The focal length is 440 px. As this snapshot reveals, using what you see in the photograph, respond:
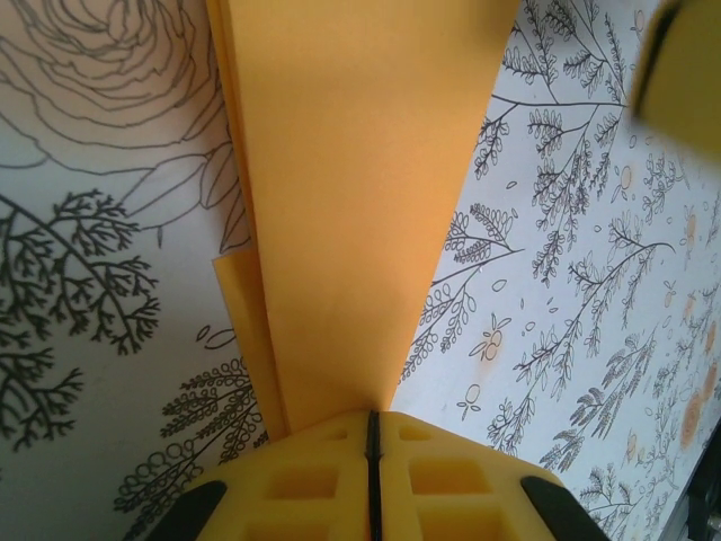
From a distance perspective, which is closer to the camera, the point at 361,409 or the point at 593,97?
the point at 361,409

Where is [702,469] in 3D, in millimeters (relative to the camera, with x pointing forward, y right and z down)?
(318, 247, 145)

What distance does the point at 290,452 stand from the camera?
0.237 feet

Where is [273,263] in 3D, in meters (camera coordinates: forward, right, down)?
(0.073, -0.015, -0.001)

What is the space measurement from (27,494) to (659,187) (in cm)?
22.9

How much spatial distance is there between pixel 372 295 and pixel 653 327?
0.621 ft

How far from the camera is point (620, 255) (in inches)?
6.80

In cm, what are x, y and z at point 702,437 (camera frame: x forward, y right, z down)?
(31.2, 24.3, 12.0)

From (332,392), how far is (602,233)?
4.93 inches

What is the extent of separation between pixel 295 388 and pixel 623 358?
0.551 feet

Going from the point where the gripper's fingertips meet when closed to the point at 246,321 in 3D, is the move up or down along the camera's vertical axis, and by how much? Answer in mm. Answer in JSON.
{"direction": "up", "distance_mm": 26}

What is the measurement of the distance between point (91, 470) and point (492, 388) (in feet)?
0.328

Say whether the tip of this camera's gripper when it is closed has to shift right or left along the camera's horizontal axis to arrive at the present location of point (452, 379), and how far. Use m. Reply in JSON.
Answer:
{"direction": "right", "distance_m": 0.021}

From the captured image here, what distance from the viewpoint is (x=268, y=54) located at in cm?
6.4

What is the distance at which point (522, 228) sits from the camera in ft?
0.410

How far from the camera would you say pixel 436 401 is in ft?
0.362

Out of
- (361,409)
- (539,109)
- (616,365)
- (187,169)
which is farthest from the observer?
(616,365)

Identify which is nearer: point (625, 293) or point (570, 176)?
point (570, 176)

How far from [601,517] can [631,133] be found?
0.558ft

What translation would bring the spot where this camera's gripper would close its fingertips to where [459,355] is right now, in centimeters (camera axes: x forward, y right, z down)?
(2.0, 2.3, -1.2)

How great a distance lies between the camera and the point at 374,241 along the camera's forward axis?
0.082 meters

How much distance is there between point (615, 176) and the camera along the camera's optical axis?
160 mm

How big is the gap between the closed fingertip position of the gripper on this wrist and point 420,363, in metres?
0.020

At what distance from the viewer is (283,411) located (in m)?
0.082

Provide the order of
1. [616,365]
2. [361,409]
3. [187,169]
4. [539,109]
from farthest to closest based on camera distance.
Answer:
[616,365]
[539,109]
[361,409]
[187,169]

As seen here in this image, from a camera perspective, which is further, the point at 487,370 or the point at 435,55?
the point at 487,370

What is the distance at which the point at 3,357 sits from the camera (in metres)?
0.054
